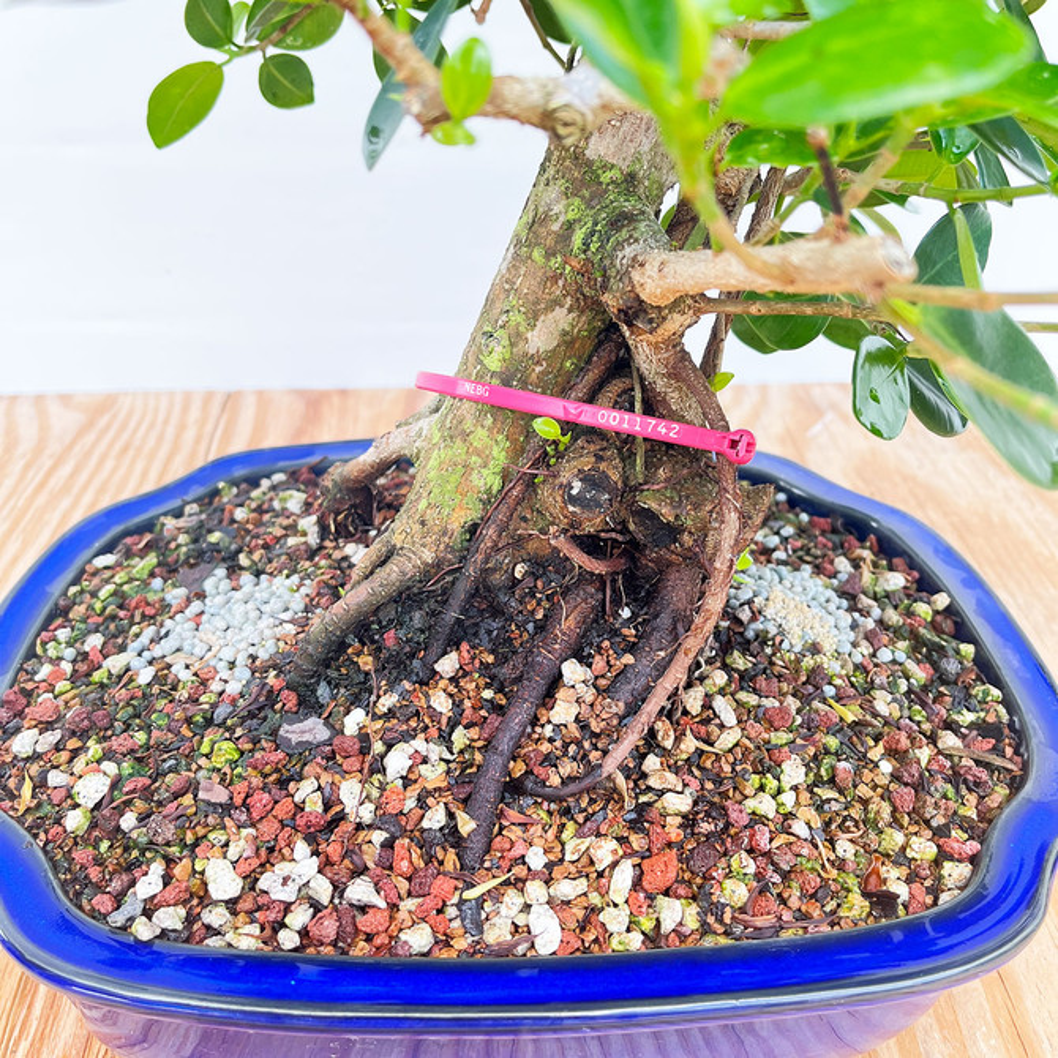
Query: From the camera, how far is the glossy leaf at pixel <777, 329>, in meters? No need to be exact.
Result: around 0.38 meters
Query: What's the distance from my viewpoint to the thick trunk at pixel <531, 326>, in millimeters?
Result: around 372 millimeters
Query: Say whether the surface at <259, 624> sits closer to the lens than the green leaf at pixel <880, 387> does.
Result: nope
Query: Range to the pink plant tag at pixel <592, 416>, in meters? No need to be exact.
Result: around 0.36 meters
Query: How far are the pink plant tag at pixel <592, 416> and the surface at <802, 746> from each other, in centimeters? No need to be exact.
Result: around 10 centimeters
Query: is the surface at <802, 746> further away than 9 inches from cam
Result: yep
